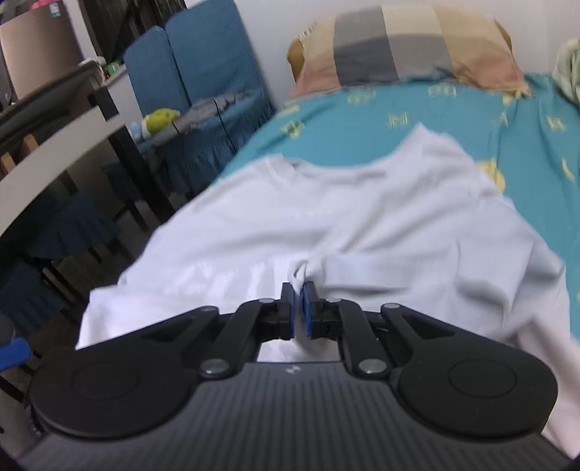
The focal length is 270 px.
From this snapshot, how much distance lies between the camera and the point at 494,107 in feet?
1.30

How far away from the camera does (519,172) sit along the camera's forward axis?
244 mm

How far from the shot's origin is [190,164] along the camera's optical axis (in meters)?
0.91

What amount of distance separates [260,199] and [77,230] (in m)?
0.98

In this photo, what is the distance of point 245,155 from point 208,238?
24.2cm

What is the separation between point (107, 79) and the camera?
1234 millimetres

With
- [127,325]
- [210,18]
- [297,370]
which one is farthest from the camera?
[210,18]

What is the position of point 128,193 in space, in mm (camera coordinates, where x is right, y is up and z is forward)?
(-763, 144, 1066)

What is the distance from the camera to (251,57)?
39.34 inches

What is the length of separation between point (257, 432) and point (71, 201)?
121.6 cm

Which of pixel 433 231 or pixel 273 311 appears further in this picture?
pixel 433 231

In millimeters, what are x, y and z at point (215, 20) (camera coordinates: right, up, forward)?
(-347, 900, 890)

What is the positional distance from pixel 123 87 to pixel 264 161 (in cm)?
156.0

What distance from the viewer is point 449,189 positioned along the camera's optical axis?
20.5 cm

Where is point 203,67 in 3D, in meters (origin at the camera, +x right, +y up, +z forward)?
(-0.411, 0.712, 1.022)

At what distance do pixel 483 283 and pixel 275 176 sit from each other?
273 millimetres

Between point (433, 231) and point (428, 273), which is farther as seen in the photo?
point (433, 231)

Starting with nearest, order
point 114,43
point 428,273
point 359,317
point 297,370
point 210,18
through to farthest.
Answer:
point 297,370 < point 359,317 < point 428,273 < point 210,18 < point 114,43

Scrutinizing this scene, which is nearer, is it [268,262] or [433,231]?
[433,231]

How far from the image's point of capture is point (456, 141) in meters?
0.33

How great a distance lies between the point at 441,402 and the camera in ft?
0.13

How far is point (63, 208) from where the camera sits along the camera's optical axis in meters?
0.79

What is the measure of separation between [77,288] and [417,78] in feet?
4.65
